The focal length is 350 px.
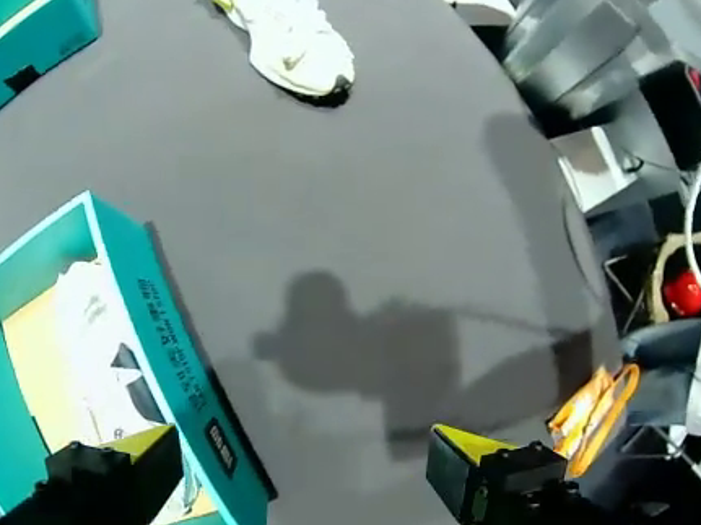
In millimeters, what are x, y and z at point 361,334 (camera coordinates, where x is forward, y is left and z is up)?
(394, -14, -82)

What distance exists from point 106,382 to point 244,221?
0.766 ft

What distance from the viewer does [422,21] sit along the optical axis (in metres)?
0.488

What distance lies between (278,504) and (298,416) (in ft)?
0.415

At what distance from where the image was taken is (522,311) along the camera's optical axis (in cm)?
44.0

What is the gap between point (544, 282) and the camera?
0.453 meters

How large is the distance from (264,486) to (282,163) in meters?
0.396

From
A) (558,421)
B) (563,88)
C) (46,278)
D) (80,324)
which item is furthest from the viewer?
(563,88)

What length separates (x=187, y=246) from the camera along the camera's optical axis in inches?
14.54

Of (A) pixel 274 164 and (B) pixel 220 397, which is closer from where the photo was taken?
(B) pixel 220 397

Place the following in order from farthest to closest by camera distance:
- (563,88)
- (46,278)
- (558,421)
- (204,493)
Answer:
1. (563,88)
2. (558,421)
3. (204,493)
4. (46,278)

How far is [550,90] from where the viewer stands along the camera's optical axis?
2.366 ft

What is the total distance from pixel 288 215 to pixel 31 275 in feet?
1.041

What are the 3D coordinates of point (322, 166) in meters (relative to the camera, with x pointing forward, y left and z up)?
(0.413, 0.032, 0.119)

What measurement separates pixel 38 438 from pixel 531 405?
711 mm

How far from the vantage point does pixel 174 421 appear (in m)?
0.220

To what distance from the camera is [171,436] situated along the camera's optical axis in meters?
0.085

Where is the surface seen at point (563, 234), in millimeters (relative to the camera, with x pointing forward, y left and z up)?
(473, -339, 54)

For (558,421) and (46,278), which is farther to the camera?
(558,421)

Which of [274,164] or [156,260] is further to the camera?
[274,164]

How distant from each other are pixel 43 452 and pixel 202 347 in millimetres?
301

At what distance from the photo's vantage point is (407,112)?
44.8 cm

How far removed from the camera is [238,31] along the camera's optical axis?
16.70 inches
